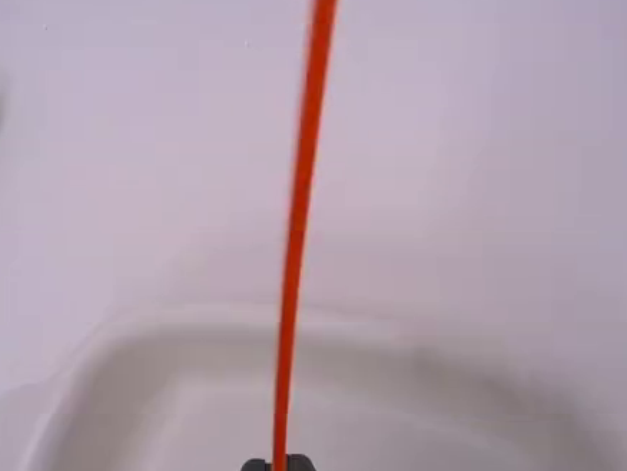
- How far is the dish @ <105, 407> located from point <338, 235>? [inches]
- Roughly 4.6in in a straight line.
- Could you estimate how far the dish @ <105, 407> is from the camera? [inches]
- About 7.9in.
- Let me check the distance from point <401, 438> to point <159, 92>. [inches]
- Approximately 8.4in.
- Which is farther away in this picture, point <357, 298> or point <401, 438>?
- Point <357, 298> is further away.
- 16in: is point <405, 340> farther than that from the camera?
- no
